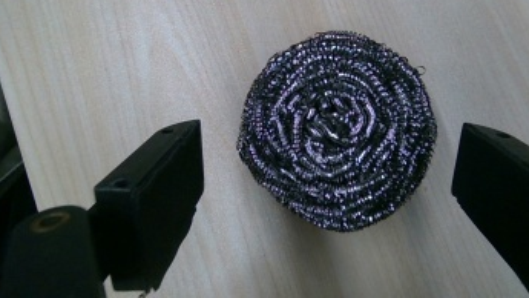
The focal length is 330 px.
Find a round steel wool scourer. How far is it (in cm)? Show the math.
Location: (338, 132)
Edge pixels: (258, 78), (421, 179)
Apparent span = sqrt((421 - 258)**2 + (179 - 78)**2) = 192 px
Real span ~ 5.4 cm
Distance from the camera = focal length * real span / apparent span = 330 * 5.4 / 192 = 9.3 cm
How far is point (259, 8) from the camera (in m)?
0.134
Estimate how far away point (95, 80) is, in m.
0.137
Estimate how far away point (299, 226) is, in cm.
12.8
